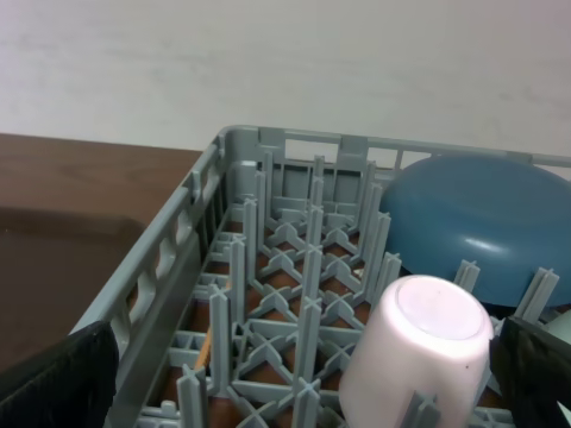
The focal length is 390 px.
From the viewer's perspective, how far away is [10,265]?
36.1cm

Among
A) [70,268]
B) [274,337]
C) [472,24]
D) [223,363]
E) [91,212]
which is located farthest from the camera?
[472,24]

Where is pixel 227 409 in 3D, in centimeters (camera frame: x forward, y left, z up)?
(24.8, 3.7, -12.5)

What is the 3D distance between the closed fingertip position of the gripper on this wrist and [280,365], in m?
0.19

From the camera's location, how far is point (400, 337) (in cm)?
18.4

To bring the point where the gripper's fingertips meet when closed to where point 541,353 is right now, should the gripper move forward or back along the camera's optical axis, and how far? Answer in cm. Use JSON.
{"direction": "back", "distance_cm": 1.9}

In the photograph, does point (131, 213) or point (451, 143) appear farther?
point (451, 143)

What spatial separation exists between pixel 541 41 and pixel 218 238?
503 millimetres

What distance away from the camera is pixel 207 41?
54.5 centimetres

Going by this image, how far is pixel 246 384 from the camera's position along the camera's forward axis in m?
0.26

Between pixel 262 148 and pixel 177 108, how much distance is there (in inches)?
8.49

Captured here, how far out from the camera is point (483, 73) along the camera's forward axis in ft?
1.75

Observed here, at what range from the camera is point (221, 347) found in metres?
0.24

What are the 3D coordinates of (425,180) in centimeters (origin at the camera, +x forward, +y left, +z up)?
(35.0, -12.8, 3.1)

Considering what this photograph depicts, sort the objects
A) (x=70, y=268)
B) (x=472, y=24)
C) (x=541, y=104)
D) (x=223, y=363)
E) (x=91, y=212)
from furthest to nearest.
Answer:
1. (x=541, y=104)
2. (x=472, y=24)
3. (x=91, y=212)
4. (x=70, y=268)
5. (x=223, y=363)

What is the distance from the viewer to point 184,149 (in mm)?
628

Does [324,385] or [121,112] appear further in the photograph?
[121,112]

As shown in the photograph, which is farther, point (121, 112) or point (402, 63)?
point (121, 112)

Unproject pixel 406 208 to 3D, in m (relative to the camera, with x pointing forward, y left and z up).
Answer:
(0.328, -0.104, 0.005)

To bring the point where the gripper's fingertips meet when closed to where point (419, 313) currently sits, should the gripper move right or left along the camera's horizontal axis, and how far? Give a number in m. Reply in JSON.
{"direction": "right", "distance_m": 0.064}

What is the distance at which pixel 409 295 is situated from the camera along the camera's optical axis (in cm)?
20.2

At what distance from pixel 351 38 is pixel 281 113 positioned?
0.476 ft

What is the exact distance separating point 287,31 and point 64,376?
0.54 meters

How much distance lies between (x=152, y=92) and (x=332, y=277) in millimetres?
410

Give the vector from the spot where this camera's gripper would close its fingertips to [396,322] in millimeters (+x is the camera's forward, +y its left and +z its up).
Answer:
(92, -51, -19)

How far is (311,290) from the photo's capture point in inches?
11.00

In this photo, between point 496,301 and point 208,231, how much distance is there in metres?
0.26
